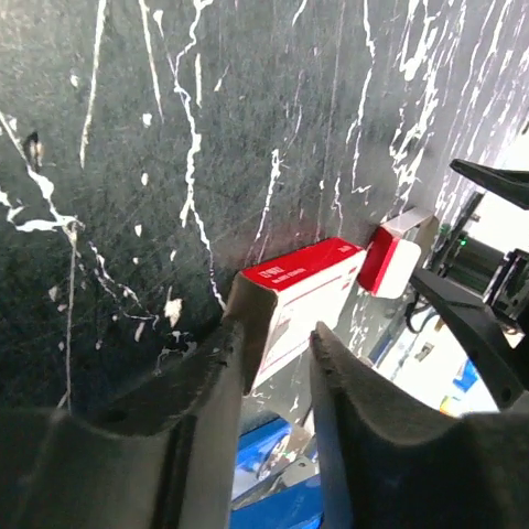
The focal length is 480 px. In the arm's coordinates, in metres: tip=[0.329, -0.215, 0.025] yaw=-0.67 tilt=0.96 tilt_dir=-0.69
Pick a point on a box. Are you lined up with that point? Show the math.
Box: at (288, 294)
Where the gripper would land, going straight down: (273, 325)
Gap right in the picture ≈ 0.004 m
Gap up in the picture ≈ 0.014 m
Picture right, in the arm's axes = (cos(yaw), sin(yaw)) = (cos(-0.67), sin(-0.67)) = (0.784, -0.621)
Picture up, in the arm's axes = (-sin(yaw), cos(yaw)) = (0.621, 0.784)
Move = gap right * picture right + gap up * picture up = 0.004 * (0.784, -0.621) + 0.014 * (0.621, 0.784) = (0.012, 0.008) m
Goal = tip + move = (0.329, -0.215) + (0.012, 0.008) = (0.341, -0.207) m
Distance to move = sqrt(0.012^2 + 0.008^2) = 0.014 m
Lined up (within 0.02 m)? 0.014 < 0.02, so yes
